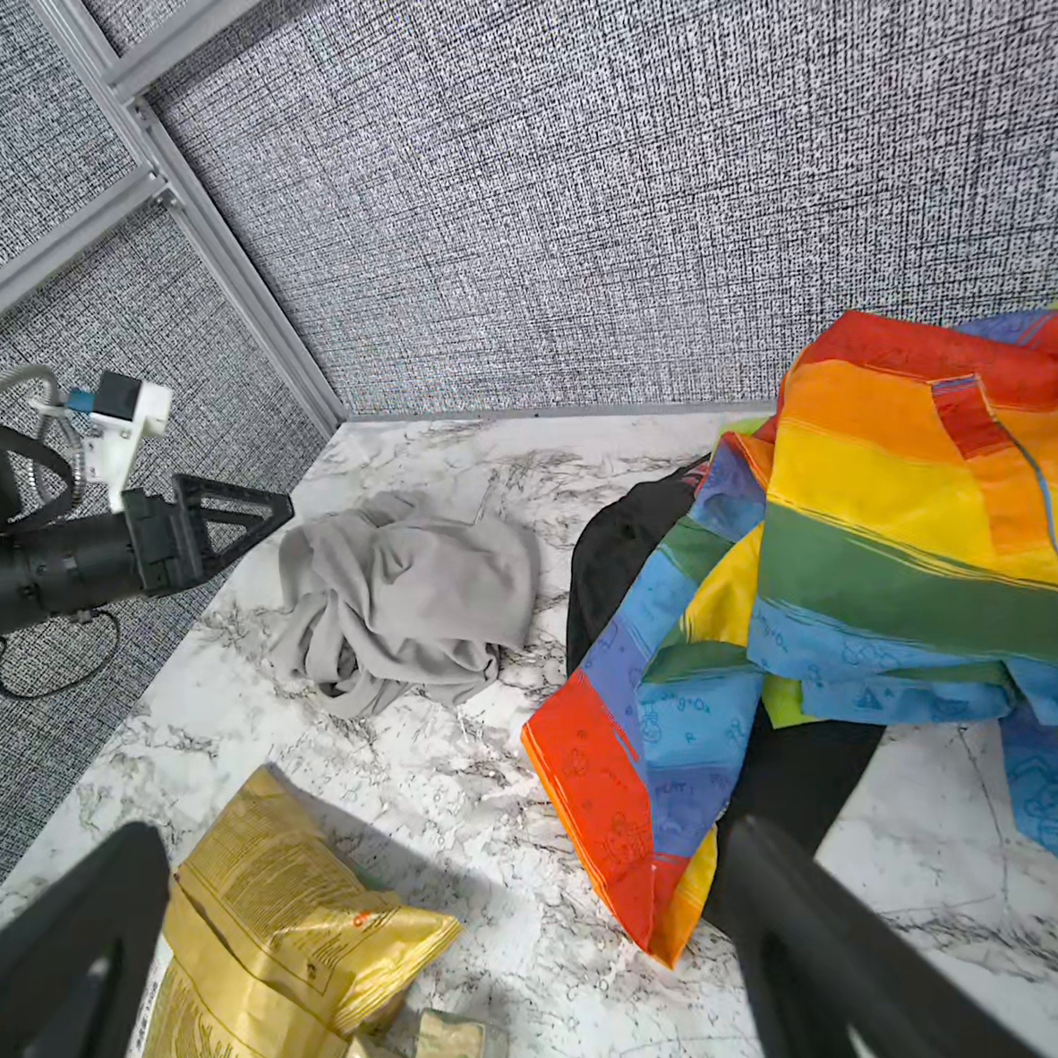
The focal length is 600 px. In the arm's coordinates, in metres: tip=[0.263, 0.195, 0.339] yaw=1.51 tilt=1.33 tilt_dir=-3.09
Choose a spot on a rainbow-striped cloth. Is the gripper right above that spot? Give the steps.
Rainbow-striped cloth: at (1019, 520)
Going straight down, the gripper lands: below the image
Gap right in the image: about 0.226 m
Gap up in the image: about 0.192 m
Image right, in the arm's axes = (cos(yaw), sin(yaw)) = (cos(1.51), sin(1.51)) = (0.061, 0.998)
Image up, in the arm's axes = (-sin(yaw), cos(yaw)) = (-0.998, 0.061)
Move = gap right * image right + gap up * image up = 0.226 * (0.061, 0.998) + 0.192 * (-0.998, 0.061) = (-0.178, 0.237) m
Target = tip + move = (0.263, 0.195) + (-0.178, 0.237) = (0.085, 0.432) m
Length of the move = sqrt((-0.178)^2 + 0.237^2) = 0.296 m
Lined up (within 0.02 m)? 0.296 >= 0.02, so no
